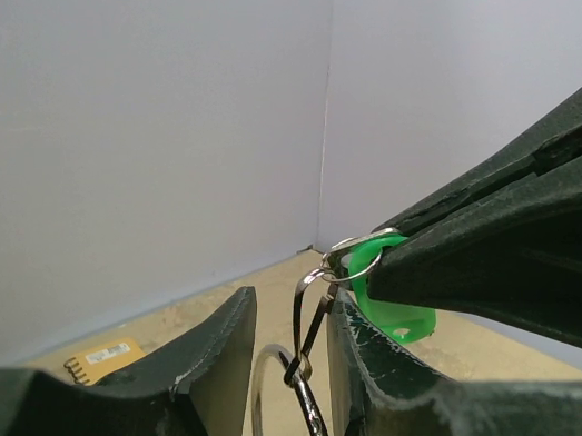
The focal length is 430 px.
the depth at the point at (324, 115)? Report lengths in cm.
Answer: 87.3
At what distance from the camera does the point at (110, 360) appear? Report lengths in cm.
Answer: 55.2
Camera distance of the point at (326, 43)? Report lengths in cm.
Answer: 82.1
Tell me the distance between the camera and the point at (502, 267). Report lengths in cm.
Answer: 10.0
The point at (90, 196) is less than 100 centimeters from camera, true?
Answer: yes
